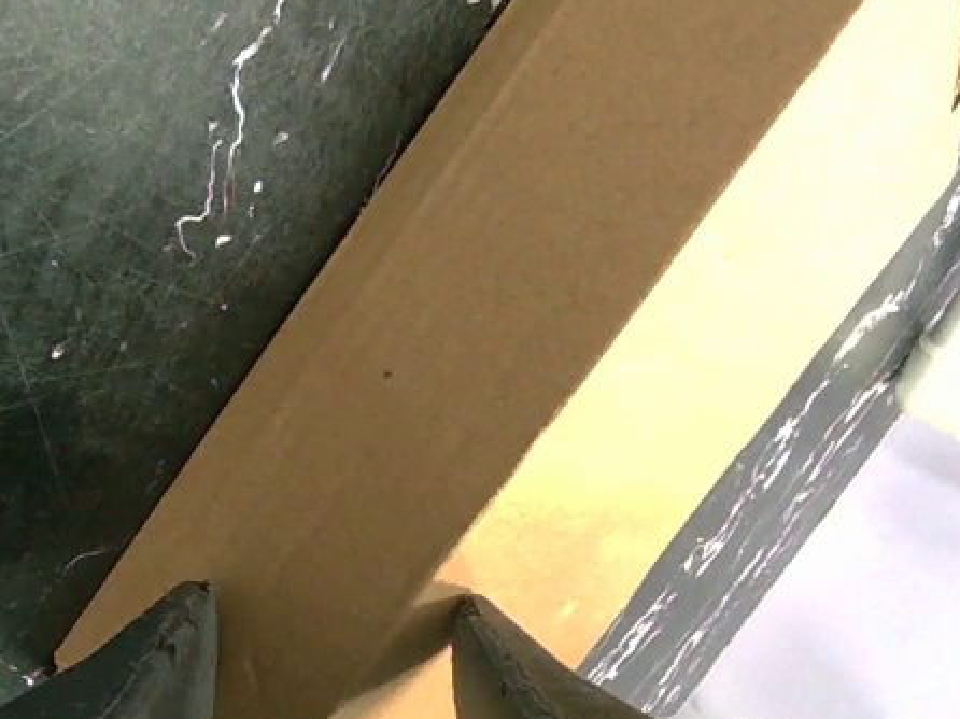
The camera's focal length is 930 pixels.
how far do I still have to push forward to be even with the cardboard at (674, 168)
approx. 3.4 centimetres
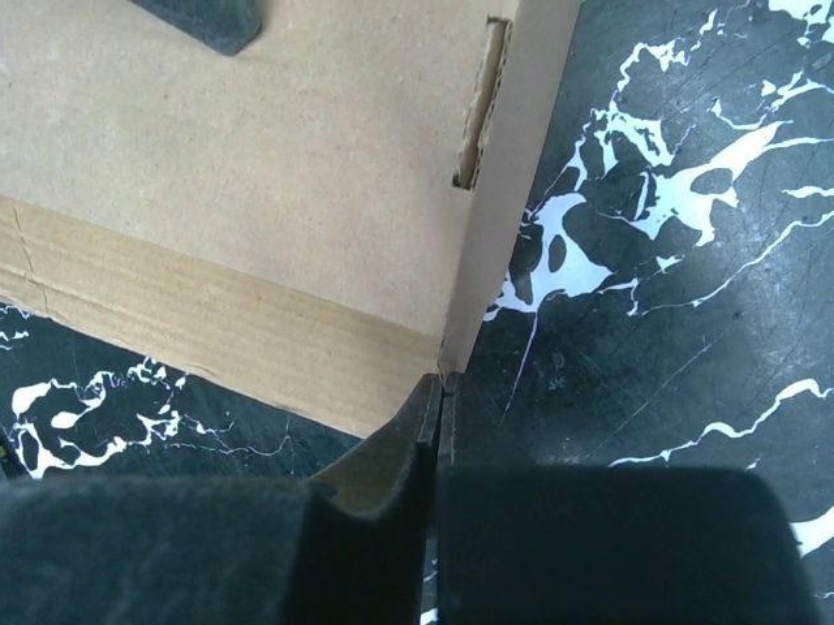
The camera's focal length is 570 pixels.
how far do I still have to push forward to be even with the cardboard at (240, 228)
approx. 1.1 centimetres
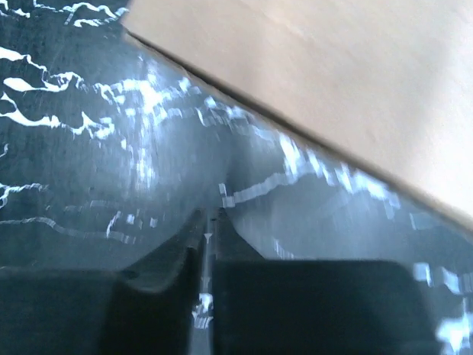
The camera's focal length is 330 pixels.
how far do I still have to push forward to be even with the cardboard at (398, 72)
approx. 2.8 centimetres
